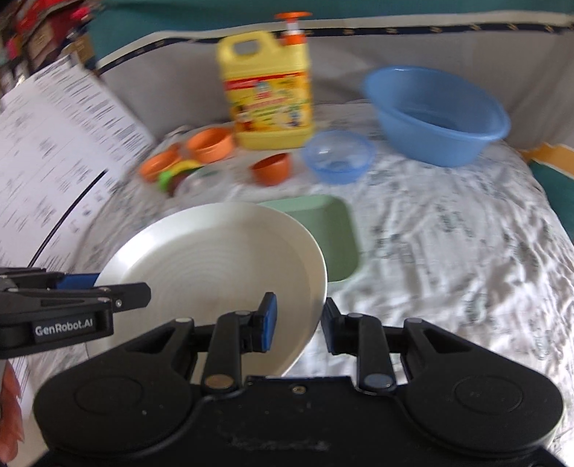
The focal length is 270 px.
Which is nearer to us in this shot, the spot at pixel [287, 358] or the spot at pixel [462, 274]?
The spot at pixel [287, 358]
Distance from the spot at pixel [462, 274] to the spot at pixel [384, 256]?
9.9 centimetres
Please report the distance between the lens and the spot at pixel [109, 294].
13.6 centimetres
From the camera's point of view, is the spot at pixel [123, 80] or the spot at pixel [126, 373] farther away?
The spot at pixel [123, 80]
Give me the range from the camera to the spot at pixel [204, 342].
8.8 centimetres
